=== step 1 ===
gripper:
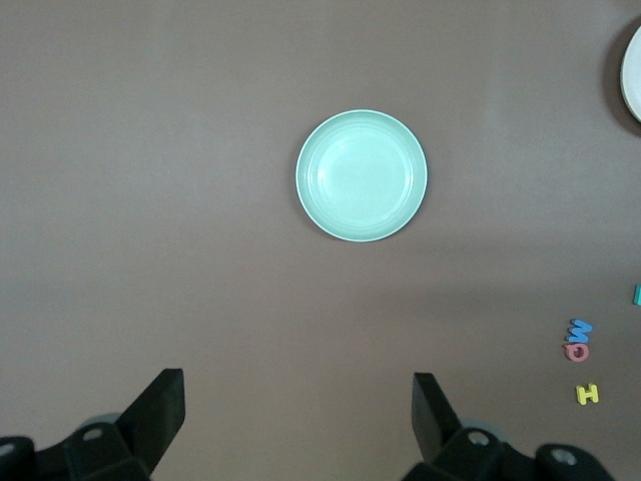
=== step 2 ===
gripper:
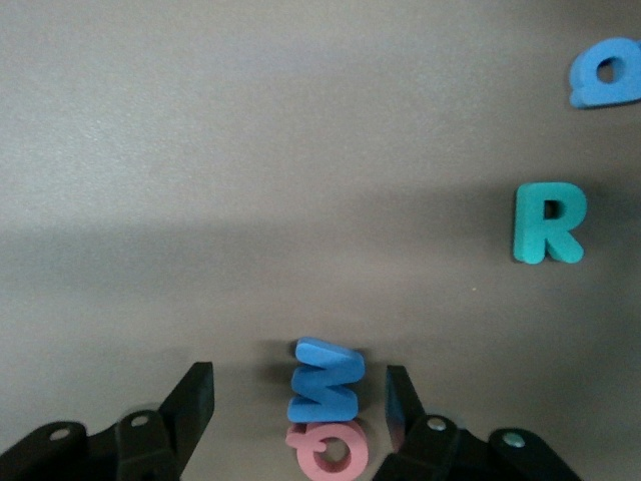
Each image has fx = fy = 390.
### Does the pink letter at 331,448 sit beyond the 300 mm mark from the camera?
no

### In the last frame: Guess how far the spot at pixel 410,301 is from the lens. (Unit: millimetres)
about 173 mm

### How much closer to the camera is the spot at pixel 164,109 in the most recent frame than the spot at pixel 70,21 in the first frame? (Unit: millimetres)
436 mm

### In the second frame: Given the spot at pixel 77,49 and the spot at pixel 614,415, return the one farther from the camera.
the spot at pixel 614,415

